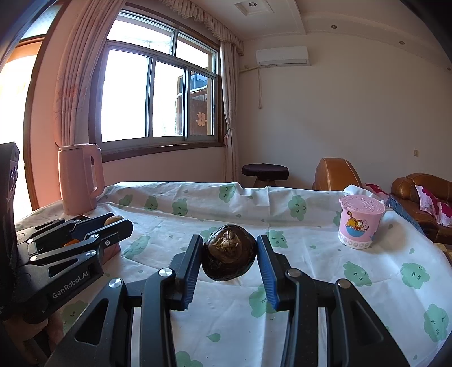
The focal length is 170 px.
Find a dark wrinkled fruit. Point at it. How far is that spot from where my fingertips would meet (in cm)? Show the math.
Where the fingertips would meet: at (229, 242), depth ≈ 12.9 cm
Dark wrinkled fruit: at (229, 255), depth ≈ 10.2 cm
Forward = object depth − fingertip depth = 10.2 − 12.9 = -2.7 cm
Right of the fingertips ≈ 0.0 cm
Down from the fingertips ≈ 0.1 cm
Total distance = √(forward² + right² + down²) = √((-2.7)² + 0.0² + 0.1²) = 2.7 cm
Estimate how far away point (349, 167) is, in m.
1.103
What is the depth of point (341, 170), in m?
1.098
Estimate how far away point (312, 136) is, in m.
2.083
